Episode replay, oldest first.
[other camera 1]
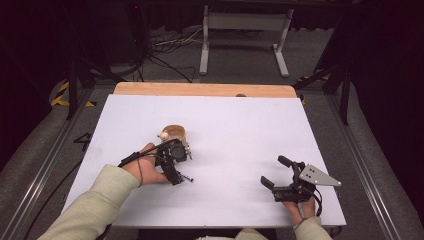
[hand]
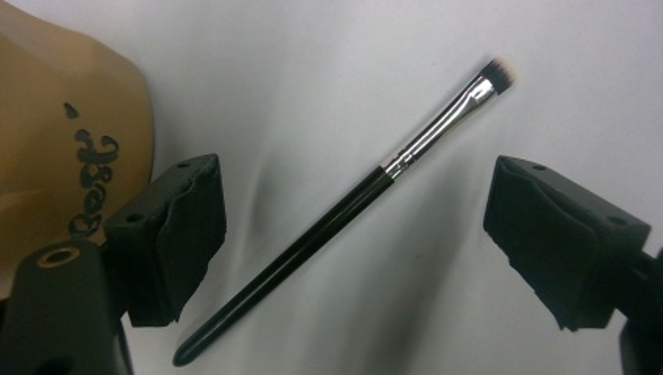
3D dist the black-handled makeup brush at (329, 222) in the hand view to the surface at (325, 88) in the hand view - 0.04 metres.
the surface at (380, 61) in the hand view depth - 0.11 metres.
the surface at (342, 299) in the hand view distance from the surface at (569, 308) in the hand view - 0.07 metres.
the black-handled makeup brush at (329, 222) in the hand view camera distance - 0.11 metres.
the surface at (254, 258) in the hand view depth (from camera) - 0.12 metres.
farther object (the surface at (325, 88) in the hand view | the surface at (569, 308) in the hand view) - The surface at (325, 88) in the hand view.
